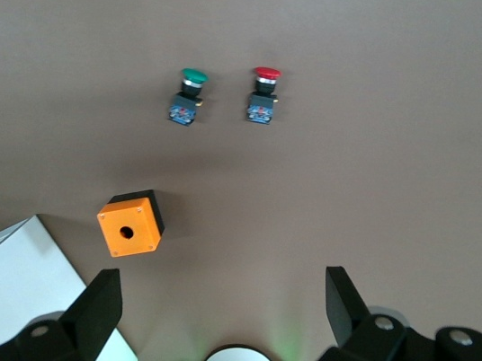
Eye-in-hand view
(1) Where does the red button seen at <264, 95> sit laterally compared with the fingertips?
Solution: right 1.6 inches
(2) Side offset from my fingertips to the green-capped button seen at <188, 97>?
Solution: left 2.8 inches
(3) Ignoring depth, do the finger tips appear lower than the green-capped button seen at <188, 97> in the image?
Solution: yes
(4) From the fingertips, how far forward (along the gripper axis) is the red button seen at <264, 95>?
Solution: around 14.2 inches
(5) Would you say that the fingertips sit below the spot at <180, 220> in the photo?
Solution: yes
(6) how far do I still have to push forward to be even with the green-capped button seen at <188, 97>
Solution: around 14.3 inches
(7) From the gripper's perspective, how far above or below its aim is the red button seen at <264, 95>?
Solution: up 3.7 inches
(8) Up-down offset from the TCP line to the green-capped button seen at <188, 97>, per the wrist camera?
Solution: up 3.6 inches
